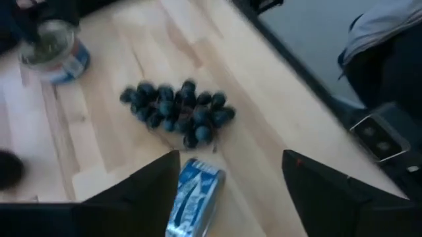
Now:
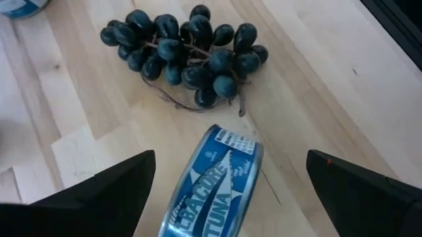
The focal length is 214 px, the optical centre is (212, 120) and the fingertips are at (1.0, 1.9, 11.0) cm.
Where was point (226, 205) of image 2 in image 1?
[195, 202]
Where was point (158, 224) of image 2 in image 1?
out of view
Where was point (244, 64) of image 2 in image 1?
[217, 118]
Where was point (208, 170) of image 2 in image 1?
[186, 181]
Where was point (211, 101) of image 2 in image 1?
[195, 144]
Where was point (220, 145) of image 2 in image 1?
[195, 169]
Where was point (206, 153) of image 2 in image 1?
[186, 173]
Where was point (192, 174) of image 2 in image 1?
[178, 184]
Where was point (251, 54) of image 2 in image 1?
[222, 112]
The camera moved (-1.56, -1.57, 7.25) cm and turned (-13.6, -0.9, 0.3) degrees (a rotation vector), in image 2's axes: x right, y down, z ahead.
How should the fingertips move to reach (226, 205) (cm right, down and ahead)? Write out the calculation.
In image 1: (195, 202)
Lens distortion: small
With the camera's turn undone = (195, 202) rotated by (13.6, 0.9, -0.3) degrees = (200, 148)
Disparity in y = 148 - 205 = -57 px
Pixels from centre = 148 - 120 = 28 px
Depth = (focal length * move down - pixels from centre * move ahead) / disparity = (214 * (-1.57) - 28 * 7.25) / (-57) = (-335.98 - 203) / (-57) = -538.98 / (-57) = 9.5 cm
Right of the camera = (x - centre x) * depth / focal length = (226 - 212) * 9.5 / 214 = 0.6 cm
Down from the camera = (y - centre y) * depth / focal length = (205 - 120) * 9.5 / 214 = 3.8 cm
From the fingertips = (right, down, depth) - fingertips = (0.6, 3.8, 9.5) - (1.0, 1.9, 11.0) = (-0.4, 1.9, -1.5) cm
Between the fingers? maybe
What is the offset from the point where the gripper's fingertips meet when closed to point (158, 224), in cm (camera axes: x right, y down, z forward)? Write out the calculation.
In image 1: out of view, so can't triangulate
Depth: about 17.8 cm
Right of the camera = (x - centre x) * depth / focal length = (158 - 212) * 17.8 / 214 = -4.5 cm
Down from the camera = (y - centre y) * depth / focal length = (224 - 120) * 17.8 / 214 = 8.7 cm
From the fingertips = (right, down, depth) - fingertips = (-4.5, 8.7, 17.8) - (1.0, 1.9, 11.0) = (-5.5, 6.8, 6.8) cm
Between the fingers? no
